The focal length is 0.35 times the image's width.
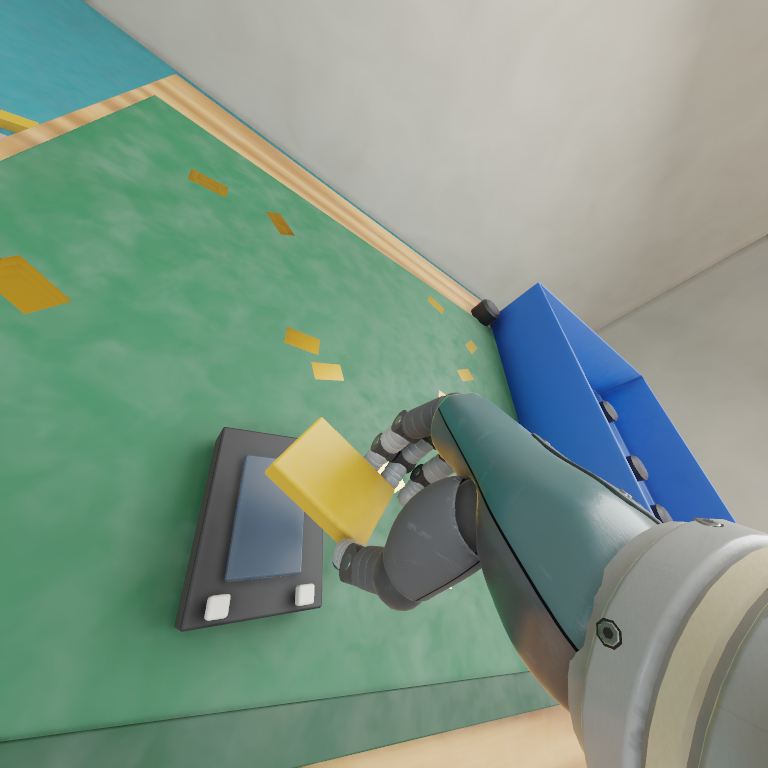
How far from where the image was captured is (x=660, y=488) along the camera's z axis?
851mm

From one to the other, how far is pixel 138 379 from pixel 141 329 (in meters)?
0.05

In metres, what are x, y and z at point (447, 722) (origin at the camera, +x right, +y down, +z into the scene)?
(0.055, 0.293, 0.255)

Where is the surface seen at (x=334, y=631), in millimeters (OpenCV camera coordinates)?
(-41, 203, 241)

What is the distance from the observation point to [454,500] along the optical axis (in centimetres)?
9.2

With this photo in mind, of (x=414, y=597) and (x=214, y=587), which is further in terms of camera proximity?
(x=214, y=587)

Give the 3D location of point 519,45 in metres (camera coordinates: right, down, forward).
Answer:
(0.787, -1.965, 1.706)

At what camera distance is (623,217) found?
2437 mm

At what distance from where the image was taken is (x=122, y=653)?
0.17m

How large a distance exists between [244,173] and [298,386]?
1.265ft

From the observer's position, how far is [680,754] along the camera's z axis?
38mm

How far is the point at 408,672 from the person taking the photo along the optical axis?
258 mm

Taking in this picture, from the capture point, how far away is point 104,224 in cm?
29.2

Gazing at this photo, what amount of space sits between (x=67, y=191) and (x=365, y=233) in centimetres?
45.5

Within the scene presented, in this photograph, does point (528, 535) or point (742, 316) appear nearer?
point (528, 535)

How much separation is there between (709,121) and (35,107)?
3.66 metres

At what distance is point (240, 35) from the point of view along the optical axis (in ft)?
5.58

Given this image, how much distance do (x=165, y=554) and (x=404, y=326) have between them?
1.436 feet

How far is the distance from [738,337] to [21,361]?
3903mm

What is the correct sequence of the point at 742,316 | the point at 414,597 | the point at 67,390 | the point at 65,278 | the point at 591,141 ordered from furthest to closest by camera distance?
the point at 742,316
the point at 591,141
the point at 65,278
the point at 67,390
the point at 414,597

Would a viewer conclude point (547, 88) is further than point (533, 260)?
No

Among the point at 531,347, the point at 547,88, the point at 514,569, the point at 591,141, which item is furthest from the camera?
the point at 591,141

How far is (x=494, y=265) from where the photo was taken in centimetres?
280.6
